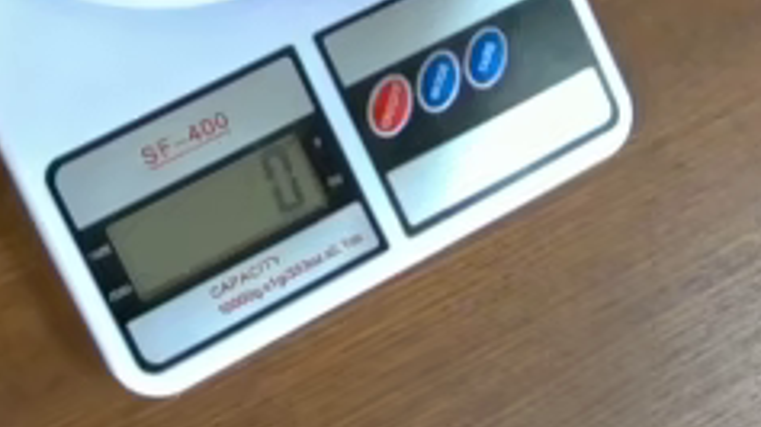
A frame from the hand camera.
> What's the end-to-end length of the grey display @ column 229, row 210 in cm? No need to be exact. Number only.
5
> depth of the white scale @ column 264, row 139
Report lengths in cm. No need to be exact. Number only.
25
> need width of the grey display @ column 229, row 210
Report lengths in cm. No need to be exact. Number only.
2
